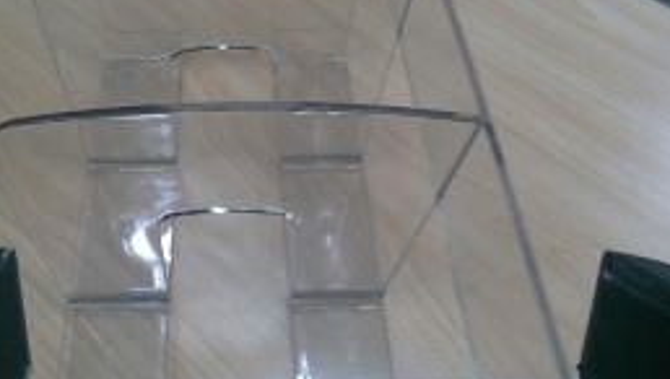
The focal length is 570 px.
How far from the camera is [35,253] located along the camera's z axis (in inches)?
9.90

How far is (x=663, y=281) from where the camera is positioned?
83 mm

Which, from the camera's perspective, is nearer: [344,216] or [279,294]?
[279,294]

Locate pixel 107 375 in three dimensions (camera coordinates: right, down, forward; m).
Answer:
(-0.097, 0.079, 0.225)

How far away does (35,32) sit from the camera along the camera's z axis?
0.334 m

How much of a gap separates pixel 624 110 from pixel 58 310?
32.6cm

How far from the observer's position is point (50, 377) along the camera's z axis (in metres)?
0.221

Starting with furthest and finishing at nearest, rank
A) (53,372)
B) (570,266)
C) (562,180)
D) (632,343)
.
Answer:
(562,180)
(570,266)
(53,372)
(632,343)

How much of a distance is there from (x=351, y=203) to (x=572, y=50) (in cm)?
18.6

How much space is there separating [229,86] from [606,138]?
0.213 m

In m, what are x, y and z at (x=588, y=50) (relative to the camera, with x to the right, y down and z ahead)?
(0.153, -0.084, 0.380)

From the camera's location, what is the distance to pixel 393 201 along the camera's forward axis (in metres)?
0.296

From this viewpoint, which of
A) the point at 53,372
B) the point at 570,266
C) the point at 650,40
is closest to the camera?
the point at 53,372

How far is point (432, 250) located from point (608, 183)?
0.357ft

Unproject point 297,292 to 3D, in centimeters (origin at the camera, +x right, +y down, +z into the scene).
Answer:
(-1.8, 4.8, 26.0)

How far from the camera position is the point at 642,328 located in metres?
0.084

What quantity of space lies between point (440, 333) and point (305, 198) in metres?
0.092

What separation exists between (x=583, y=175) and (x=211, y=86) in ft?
0.684

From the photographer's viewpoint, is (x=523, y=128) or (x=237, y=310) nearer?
(x=237, y=310)

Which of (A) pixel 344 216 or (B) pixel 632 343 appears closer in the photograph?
(B) pixel 632 343

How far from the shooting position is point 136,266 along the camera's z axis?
255mm

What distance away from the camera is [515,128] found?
13.22 inches

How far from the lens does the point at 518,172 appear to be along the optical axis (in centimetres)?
31.7
